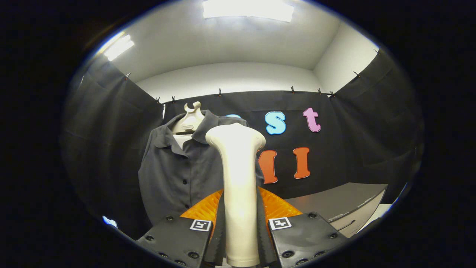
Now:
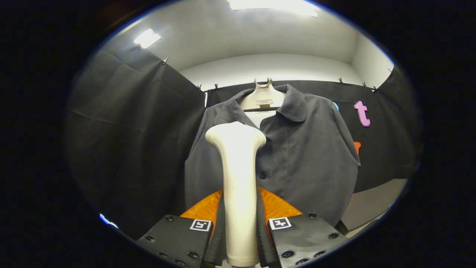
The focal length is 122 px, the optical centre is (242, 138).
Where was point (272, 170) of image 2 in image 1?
[190, 179]
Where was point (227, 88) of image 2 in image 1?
[183, 100]
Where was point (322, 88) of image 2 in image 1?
[271, 97]
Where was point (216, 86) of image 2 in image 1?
[173, 98]
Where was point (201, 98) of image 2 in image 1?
[159, 110]
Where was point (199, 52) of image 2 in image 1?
[164, 60]
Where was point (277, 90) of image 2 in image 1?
[202, 114]
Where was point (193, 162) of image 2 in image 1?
[144, 172]
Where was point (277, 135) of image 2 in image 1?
[193, 154]
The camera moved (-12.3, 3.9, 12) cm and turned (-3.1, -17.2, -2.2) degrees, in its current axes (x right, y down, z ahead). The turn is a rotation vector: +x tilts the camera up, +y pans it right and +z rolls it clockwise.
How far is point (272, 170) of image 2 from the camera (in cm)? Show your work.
Match in image 1: (190, 179)
Lens distortion: too large to triangulate
Depth by eye ~ 24.6 cm
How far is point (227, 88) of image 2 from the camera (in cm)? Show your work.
Match in image 1: (183, 100)
Lens distortion: too large to triangulate
Depth by eye ~ 134.8 cm
